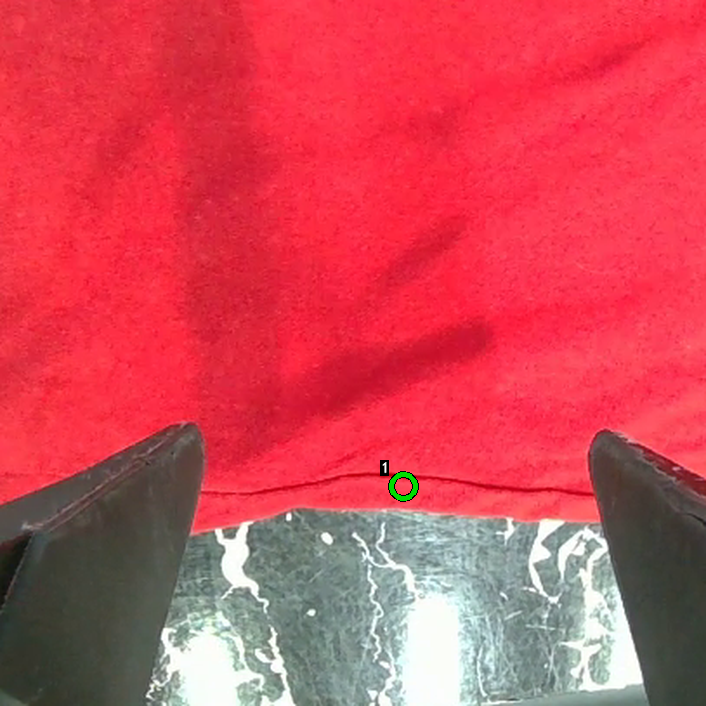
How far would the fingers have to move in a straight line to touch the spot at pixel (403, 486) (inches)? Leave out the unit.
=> 2.8
